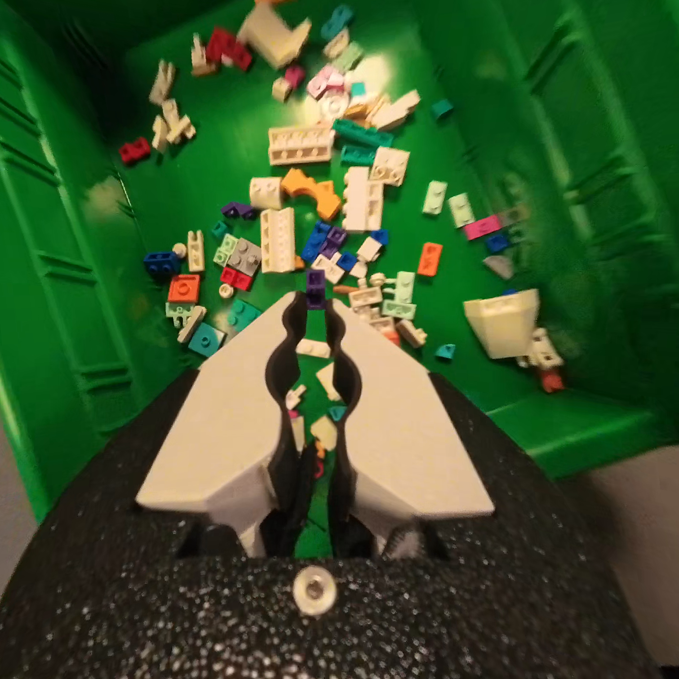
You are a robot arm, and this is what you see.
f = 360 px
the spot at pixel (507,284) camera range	19.8cm
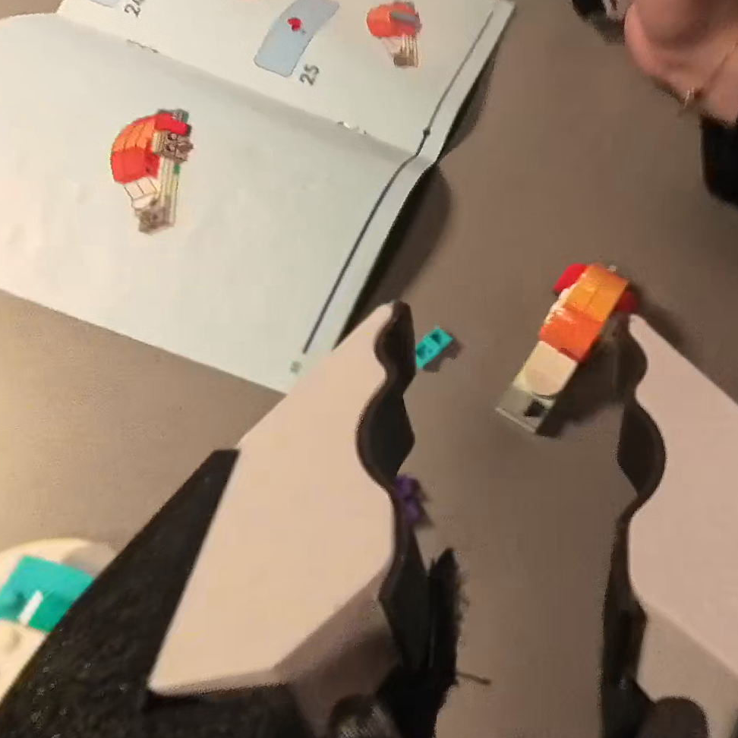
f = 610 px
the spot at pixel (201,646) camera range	7.1cm
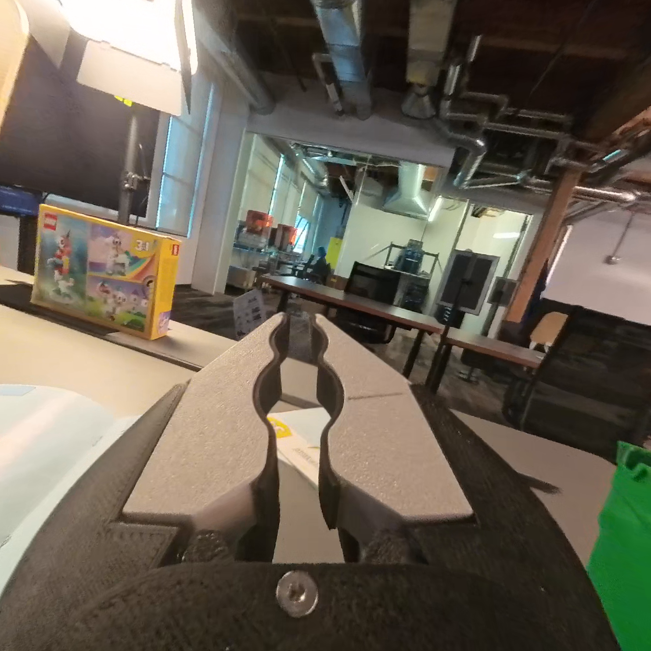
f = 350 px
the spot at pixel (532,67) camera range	390.1cm
